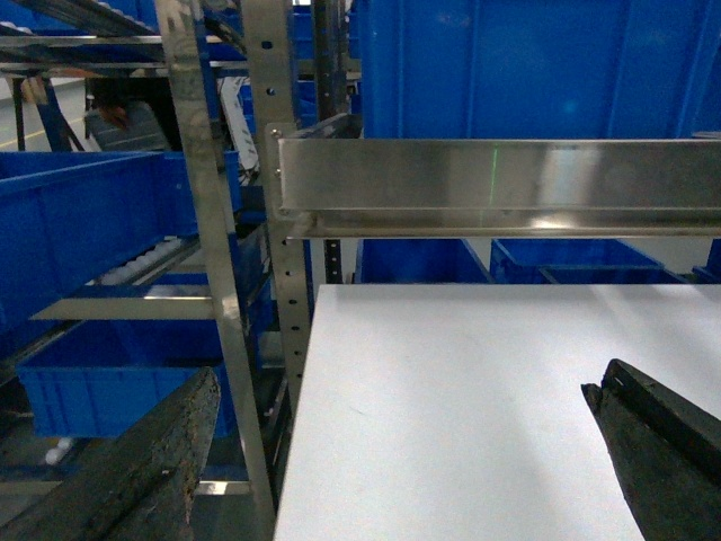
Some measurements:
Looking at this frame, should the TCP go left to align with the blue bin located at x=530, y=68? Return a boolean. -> false
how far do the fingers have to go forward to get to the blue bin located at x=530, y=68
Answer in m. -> approx. 0.391 m
